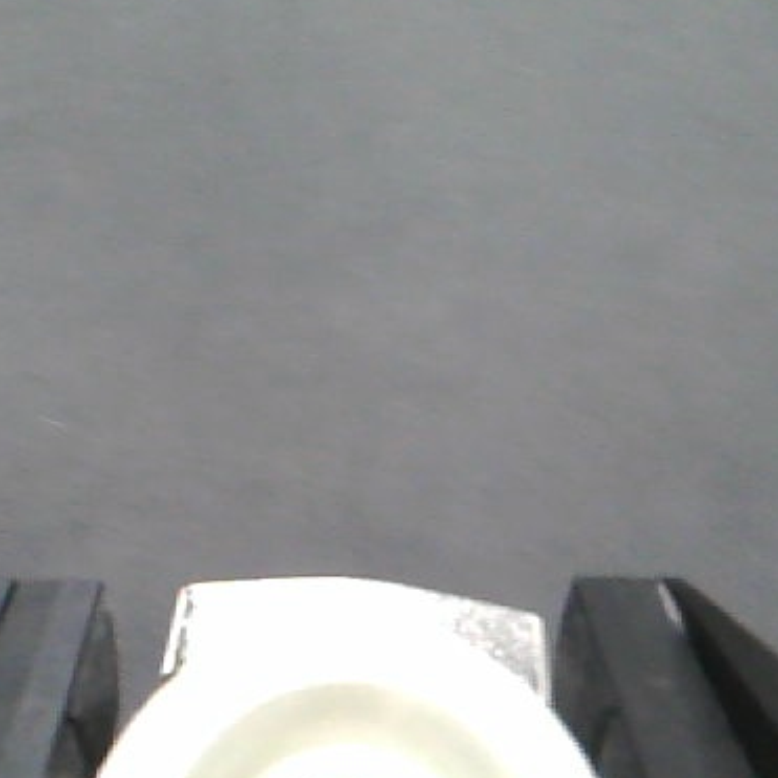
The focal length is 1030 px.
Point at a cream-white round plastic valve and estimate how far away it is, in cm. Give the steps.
Pixel: (347, 745)
Endpoints: (116, 743), (573, 743)
Apparent span = 573 - 116 = 457 px
Real span ≈ 3.8 cm
Distance = focal length × real span / apparent span = 1030 × 3.8 / 457 = 8.6 cm
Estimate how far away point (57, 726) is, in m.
0.09
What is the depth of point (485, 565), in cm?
41.2
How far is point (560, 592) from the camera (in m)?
0.41
